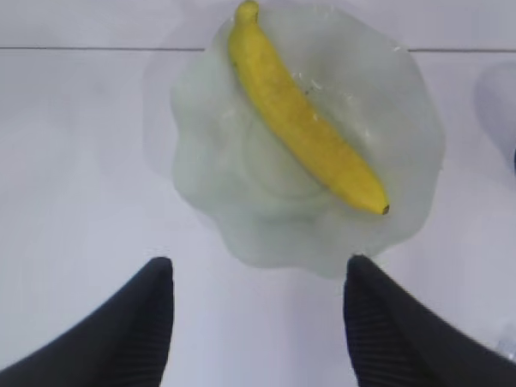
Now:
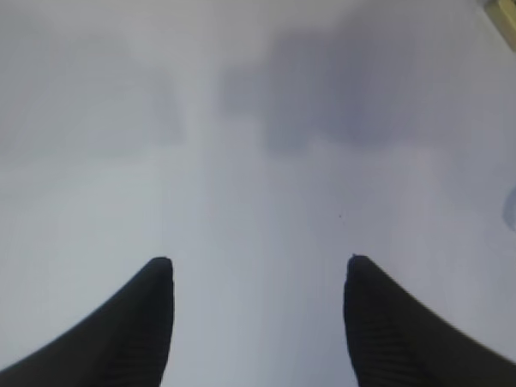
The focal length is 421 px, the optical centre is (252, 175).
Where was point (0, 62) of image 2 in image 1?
out of view
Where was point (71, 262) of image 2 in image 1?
out of view
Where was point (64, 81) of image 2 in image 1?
out of view
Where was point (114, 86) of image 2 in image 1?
out of view
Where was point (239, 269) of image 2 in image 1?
out of view
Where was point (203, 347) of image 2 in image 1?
out of view
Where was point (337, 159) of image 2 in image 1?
out of view
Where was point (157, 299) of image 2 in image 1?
on the gripper
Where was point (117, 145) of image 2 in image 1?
out of view
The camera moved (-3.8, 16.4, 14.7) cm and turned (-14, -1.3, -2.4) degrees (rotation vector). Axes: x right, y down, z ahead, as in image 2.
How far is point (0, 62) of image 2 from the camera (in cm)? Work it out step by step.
Same point in image 1: out of view, so can't triangulate
Depth by eye ≈ 20.8 cm
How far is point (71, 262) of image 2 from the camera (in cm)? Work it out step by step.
Same point in image 1: out of view, so can't triangulate
Depth by eye ≈ 22.3 cm
